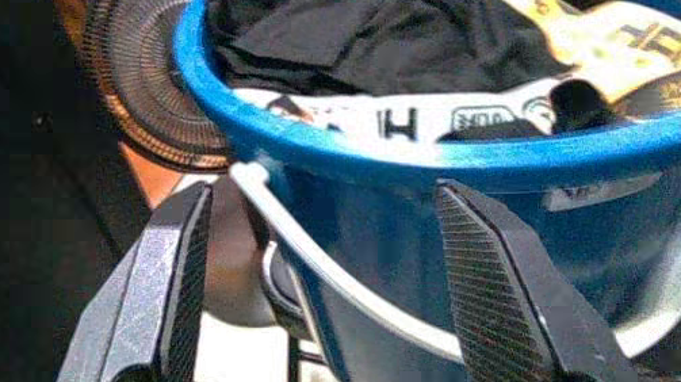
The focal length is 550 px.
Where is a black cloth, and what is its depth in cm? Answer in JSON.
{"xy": [421, 30], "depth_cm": 31.4}
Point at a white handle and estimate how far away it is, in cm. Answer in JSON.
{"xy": [670, 294], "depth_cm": 23.9}
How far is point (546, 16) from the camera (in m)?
0.351
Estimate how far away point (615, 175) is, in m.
0.168
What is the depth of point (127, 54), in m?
0.820
